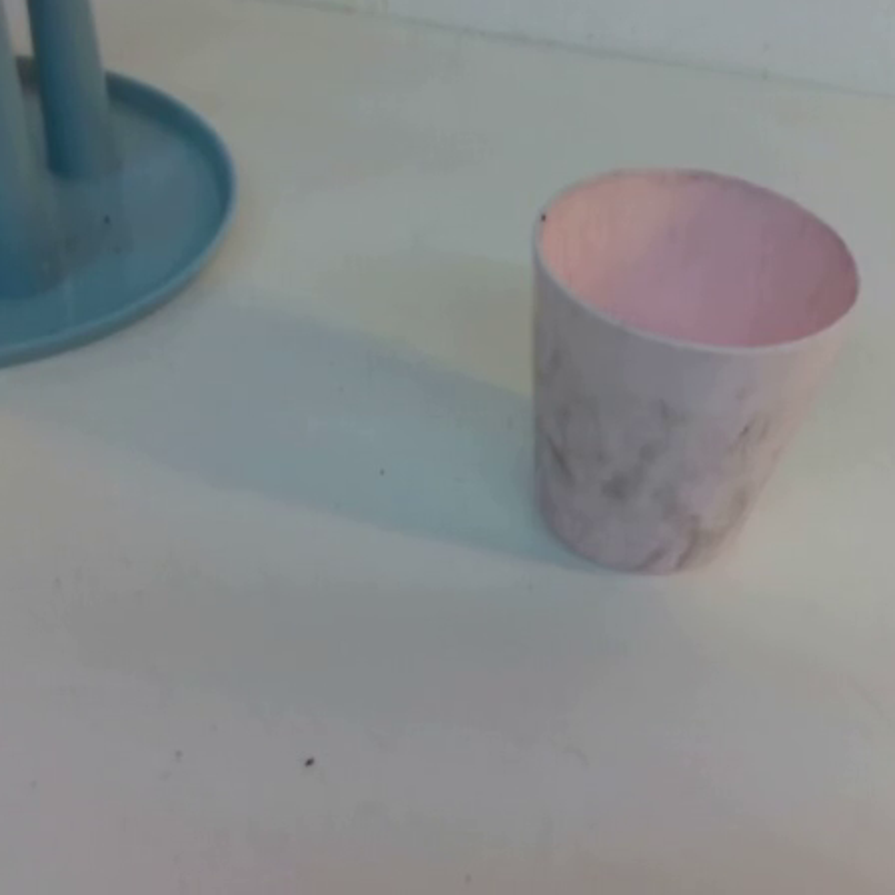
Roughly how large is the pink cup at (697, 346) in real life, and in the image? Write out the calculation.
Real size ~ 10.0 cm
Endpoints: (697, 172), (697, 564)
Size in pixels = 564 - 172 = 392 px
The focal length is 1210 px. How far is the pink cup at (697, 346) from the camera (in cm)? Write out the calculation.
Depth = focal length * real size / size in pixels = 1210 * 10.0 / 392 = 30.9 cm
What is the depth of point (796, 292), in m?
0.303
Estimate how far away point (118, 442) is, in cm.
32.6
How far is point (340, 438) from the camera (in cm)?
33.9
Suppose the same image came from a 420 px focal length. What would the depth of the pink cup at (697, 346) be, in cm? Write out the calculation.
Depth = focal length * real size / size in pixels = 420 * 10.0 / 392 = 10.7 cm
